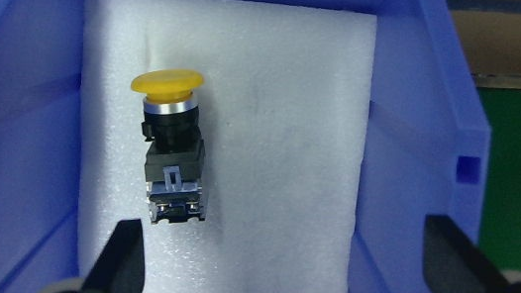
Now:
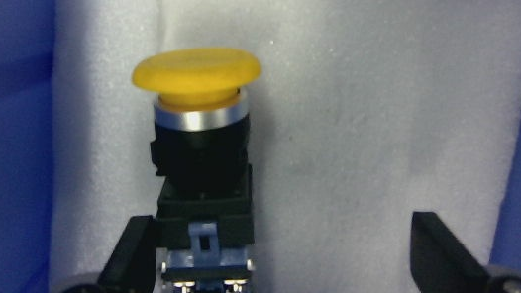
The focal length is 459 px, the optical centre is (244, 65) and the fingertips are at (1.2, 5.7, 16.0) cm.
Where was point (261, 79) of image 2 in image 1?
[208, 88]
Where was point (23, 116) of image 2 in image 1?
[64, 111]
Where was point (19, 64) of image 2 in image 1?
[62, 80]
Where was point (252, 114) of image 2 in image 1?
[201, 107]
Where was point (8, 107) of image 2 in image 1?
[57, 105]
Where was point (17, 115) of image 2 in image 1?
[61, 110]
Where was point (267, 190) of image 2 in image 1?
[215, 156]
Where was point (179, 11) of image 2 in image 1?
[159, 47]
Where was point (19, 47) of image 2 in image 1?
[62, 70]
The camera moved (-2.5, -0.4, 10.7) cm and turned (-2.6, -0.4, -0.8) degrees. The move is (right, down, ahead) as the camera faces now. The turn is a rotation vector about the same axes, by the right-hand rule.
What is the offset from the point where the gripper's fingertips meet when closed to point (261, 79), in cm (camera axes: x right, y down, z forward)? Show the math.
Match in image 1: (208, 88)
Lens distortion: small
Without the rotation = (208, 88) rotated by (2.6, 0.4, 0.8) degrees = (211, 67)
Parallax in x = 211 - 261 = -50 px
Pixels from centre = 211 - 244 = -33 px
Depth = (focal length × move right - pixels from centre × move ahead) / parallax = (459 × (-2.5) - (-33) × 10.7) / (-50) = (-1147.5 - (-353.1)) / (-50) = -794.4 / (-50) = 15.9 cm
Right of the camera = (x - centre x) × depth / focal length = (261 - 244) × 15.9 / 459 = 0.6 cm
Down from the camera = (y - centre y) × depth / focal length = (79 - 65) × 15.9 / 459 = 0.5 cm
Offset = (right, down, depth) - fingertips = (0.6, 0.5, 15.9) - (1.2, 5.7, 16.0) = (-0.6, -5.2, -0.1) cm
Between the fingers? no
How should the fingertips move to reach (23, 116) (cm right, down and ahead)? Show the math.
Match in image 1: (64, 111)
Lens distortion: small
Without the rotation = (64, 111) rotated by (2.6, 0.4, 0.8) degrees = (68, 87)
Parallax in x = 68 - 23 = 45 px
Pixels from centre = 68 - 244 = -176 px
Depth = (focal length × move right - pixels from centre × move ahead) / parallax = (459 × (-2.5) - (-176) × 10.7) / 45 = (-1147.5 - (-1883.2)) / 45 = 735.7 / 45 = 16.3 cm
Right of the camera = (x - centre x) × depth / focal length = (23 - 244) × 16.3 / 459 = -7.8 cm
Down from the camera = (y - centre y) × depth / focal length = (116 - 65) × 16.3 / 459 = 1.8 cm
Offset = (right, down, depth) - fingertips = (-7.8, 1.8, 16.3) - (1.2, 5.7, 16.0) = (-9.0, -3.9, 0.3) cm
Between the fingers? no
